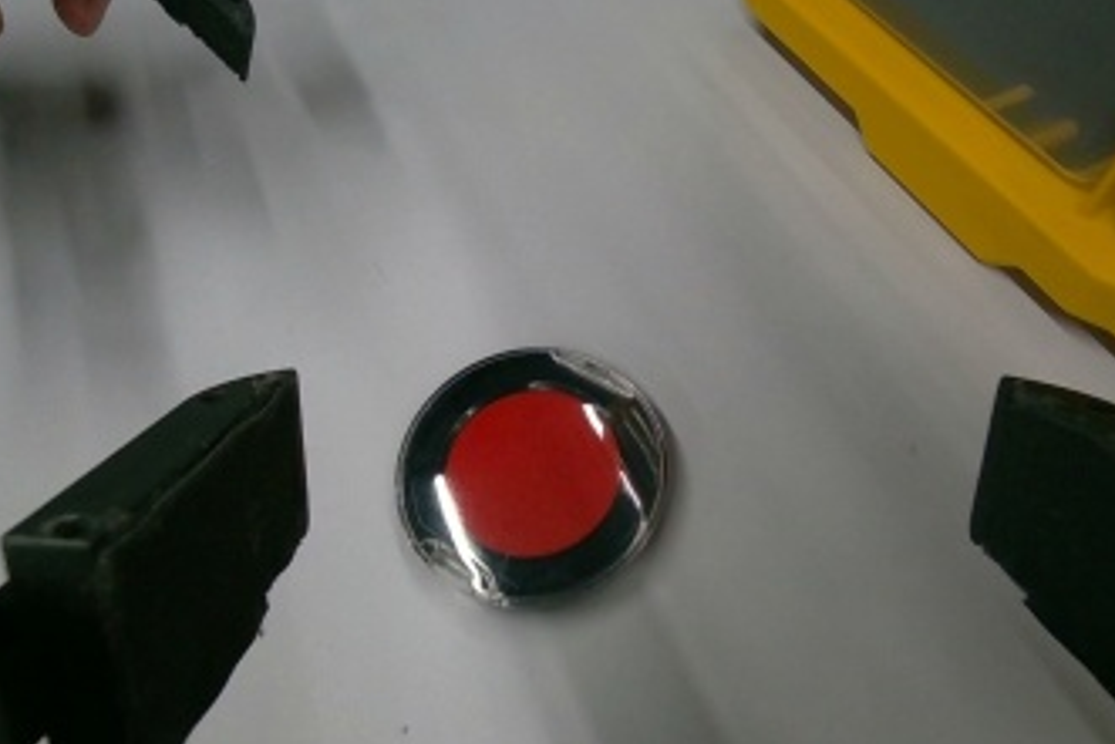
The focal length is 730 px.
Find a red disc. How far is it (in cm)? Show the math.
Location: (533, 459)
Edge pixels: (453, 500), (616, 446)
Size in pixels = √((616 − 453)² + (500 − 446)²) = 172 px
Real size ≈ 3.9 cm
Distance = focal length × real size / size in pixels = 730 × 3.9 / 172 = 16.6 cm
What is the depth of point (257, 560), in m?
0.08
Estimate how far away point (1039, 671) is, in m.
0.14
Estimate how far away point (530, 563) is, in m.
0.15
